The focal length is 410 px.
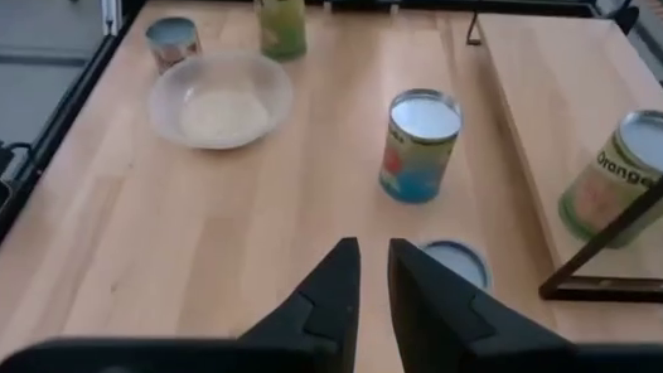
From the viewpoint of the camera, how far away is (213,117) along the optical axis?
48.5 centimetres

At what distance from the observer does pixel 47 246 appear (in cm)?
38.8

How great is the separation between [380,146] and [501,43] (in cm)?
22.4

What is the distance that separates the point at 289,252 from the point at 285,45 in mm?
302

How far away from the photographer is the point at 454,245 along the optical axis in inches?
13.42

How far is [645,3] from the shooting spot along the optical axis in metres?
2.258

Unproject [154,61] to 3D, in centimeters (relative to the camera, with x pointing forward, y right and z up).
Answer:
(56.7, -24.5, 17.3)

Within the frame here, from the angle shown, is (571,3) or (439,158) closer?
(439,158)

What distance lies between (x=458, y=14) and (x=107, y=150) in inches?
21.70

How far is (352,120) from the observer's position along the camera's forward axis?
1.660 feet

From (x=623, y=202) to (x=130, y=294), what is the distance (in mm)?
414

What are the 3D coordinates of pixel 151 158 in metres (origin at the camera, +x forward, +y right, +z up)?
(0.459, -0.202, 0.032)

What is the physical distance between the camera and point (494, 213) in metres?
0.427

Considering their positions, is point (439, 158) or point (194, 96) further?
point (194, 96)

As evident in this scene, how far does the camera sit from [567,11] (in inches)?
25.95

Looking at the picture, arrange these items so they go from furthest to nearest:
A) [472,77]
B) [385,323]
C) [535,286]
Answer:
[472,77], [535,286], [385,323]

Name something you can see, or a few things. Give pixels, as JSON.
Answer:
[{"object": "small can", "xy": [453, 262]}]

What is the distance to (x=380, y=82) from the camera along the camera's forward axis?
552 mm
